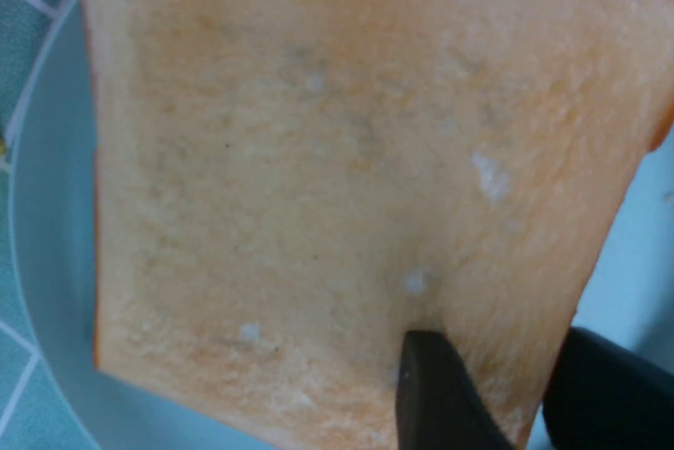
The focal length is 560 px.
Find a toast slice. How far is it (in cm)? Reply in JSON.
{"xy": [311, 187], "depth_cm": 10.8}
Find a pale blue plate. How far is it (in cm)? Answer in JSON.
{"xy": [50, 219], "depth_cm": 16.4}
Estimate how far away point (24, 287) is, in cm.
16.0
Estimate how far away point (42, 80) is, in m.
0.15
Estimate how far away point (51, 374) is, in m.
0.16
